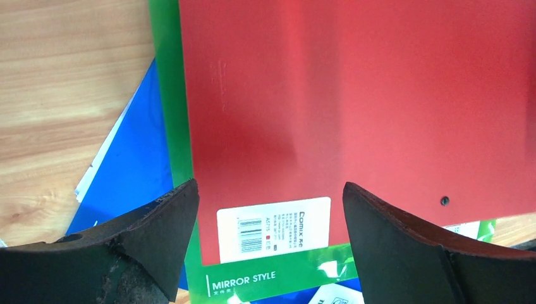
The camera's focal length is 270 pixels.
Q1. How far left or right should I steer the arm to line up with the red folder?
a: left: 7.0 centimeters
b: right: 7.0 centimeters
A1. b

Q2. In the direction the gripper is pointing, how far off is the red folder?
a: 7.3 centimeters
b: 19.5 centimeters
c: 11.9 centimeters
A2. a

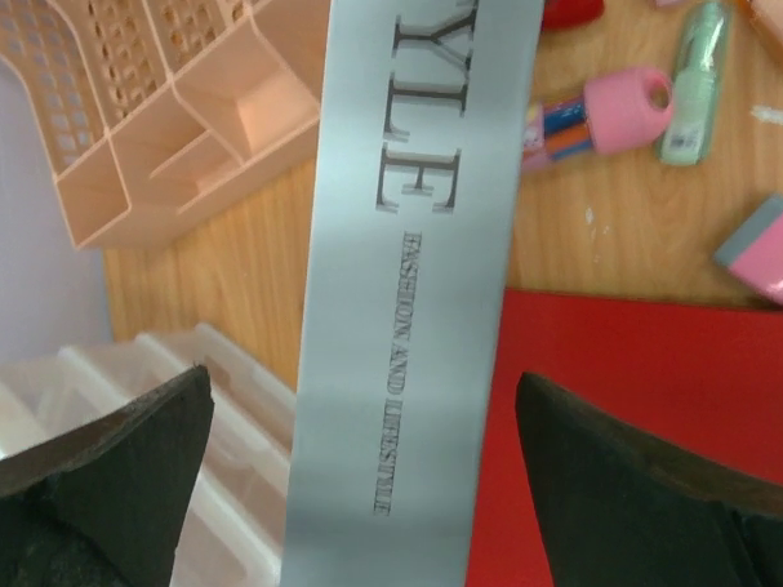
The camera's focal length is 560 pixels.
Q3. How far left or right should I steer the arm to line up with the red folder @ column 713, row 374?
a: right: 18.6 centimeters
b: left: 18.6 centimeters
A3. a

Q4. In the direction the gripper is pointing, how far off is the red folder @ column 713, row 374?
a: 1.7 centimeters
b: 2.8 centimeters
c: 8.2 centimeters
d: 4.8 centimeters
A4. c

